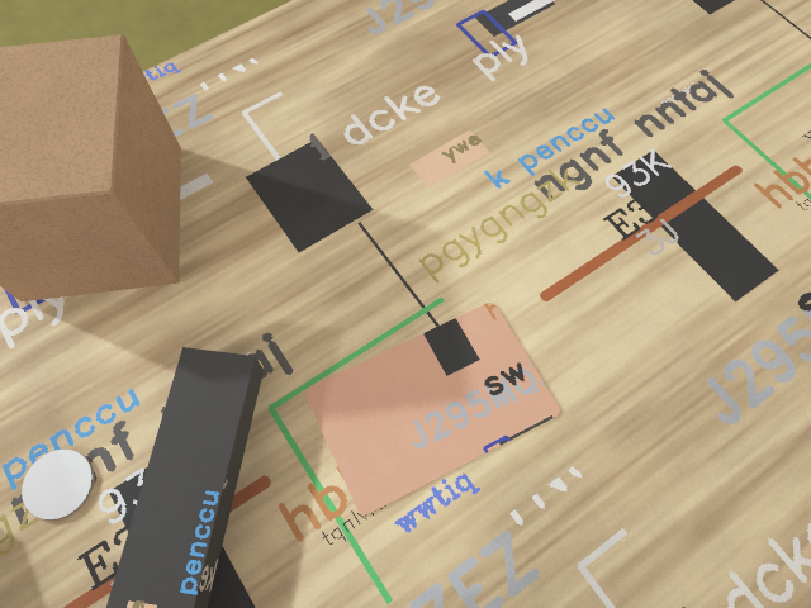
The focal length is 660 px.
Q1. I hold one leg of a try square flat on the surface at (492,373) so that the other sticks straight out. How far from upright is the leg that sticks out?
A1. around 0 deg

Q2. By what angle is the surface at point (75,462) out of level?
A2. around 0 deg

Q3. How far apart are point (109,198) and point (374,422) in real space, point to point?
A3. around 12.4 cm

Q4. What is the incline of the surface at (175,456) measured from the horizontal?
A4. around 0 deg

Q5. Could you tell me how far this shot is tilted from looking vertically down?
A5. around 25 deg

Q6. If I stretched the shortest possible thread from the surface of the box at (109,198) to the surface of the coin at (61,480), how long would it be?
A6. around 6.6 cm

